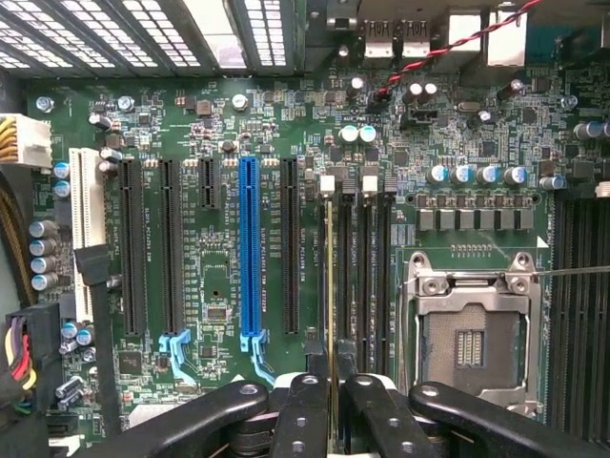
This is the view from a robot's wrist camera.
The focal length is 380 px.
> How far from the camera would you say pixel column 38, row 261 is? Tell me briefly.
Maybe 19.1 cm.
> Quick one: depth of pixel column 80, row 357? Tell me briefly.
About 20.3 cm from the camera.
> How far is pixel column 284, row 308 beyond pixel column 44, row 18 as seen from the camera? Tell me briefly.
About 6.0 cm.
